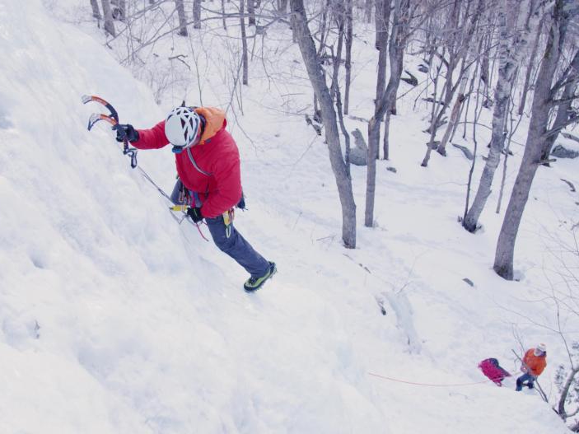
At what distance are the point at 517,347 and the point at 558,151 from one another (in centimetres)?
1392

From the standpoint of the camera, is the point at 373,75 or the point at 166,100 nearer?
the point at 166,100

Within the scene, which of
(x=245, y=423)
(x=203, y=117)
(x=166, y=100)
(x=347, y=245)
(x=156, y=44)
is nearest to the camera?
(x=245, y=423)

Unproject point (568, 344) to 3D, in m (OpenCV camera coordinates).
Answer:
(4.99, 2.30, 9.34)

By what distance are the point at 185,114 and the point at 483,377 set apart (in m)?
6.65

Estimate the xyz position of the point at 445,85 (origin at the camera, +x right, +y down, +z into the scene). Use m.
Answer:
(5.02, -4.27, 16.39)

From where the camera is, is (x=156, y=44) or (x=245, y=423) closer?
(x=245, y=423)

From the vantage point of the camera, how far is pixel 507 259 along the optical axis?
35.1 feet

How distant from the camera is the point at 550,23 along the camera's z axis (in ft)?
29.3

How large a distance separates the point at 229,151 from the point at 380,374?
3.78 meters

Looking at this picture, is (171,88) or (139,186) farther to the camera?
(171,88)

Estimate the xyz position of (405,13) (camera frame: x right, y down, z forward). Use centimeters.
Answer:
(232, -412, 1015)

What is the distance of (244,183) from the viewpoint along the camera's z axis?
40.0ft

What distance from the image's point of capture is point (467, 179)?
16258 mm

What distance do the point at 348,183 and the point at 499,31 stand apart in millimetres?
4454

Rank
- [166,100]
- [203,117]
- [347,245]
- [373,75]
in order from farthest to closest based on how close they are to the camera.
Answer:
[373,75], [166,100], [347,245], [203,117]

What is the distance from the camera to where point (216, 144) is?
3.86 m

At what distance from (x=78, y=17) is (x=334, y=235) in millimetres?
13699

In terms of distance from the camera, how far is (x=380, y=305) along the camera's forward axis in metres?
7.30

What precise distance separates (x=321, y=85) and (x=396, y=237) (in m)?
4.92

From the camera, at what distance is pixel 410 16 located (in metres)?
9.82

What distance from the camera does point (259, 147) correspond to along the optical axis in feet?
46.5

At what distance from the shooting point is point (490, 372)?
7.87m
